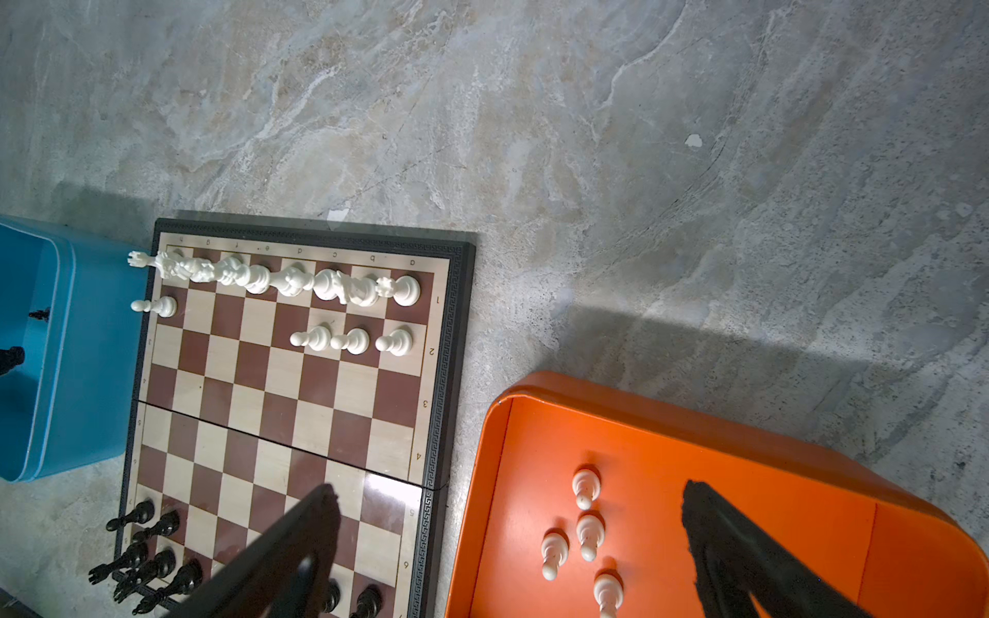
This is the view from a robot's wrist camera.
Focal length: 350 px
Gripper direction (vertical, image) to get closer to the orange tray at column 870, row 537: down.
The sideways direction that takes the gripper away from the black pawn at column 142, row 513 is right.
The board at column 259, row 419 is offset from the black pawn at column 142, row 513, in the camera's directions, by 11 cm right, 8 cm up and 2 cm back.
Decreasing the gripper's distance from the white pawn at column 554, row 542 requires a lateral move to the right.
